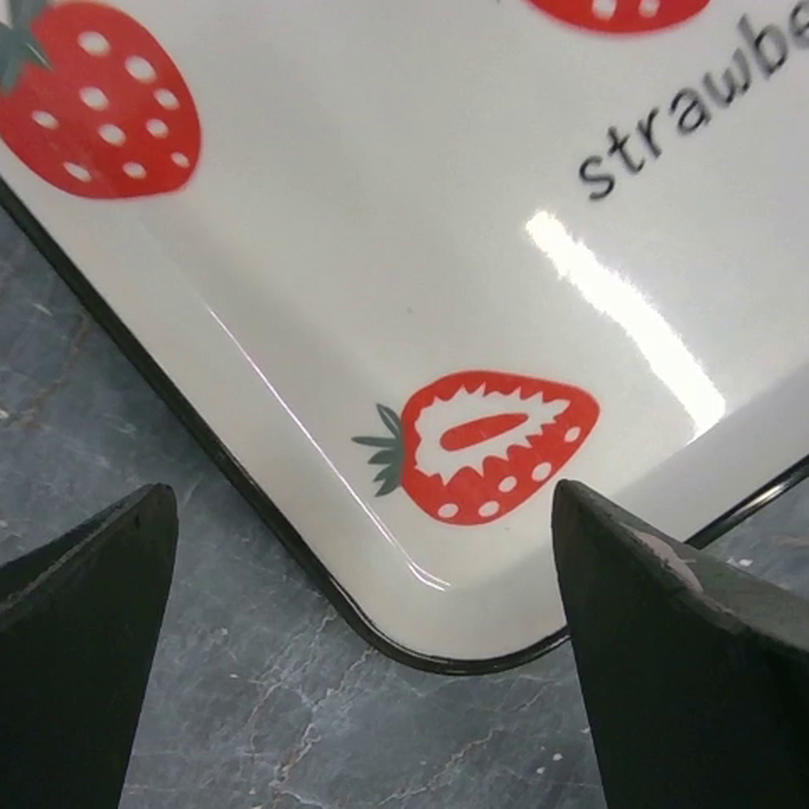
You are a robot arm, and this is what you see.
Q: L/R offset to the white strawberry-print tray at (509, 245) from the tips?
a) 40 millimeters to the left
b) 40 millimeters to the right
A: b) 40 millimeters to the right
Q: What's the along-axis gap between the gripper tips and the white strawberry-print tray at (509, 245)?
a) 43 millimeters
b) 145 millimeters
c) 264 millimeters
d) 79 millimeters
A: d) 79 millimeters
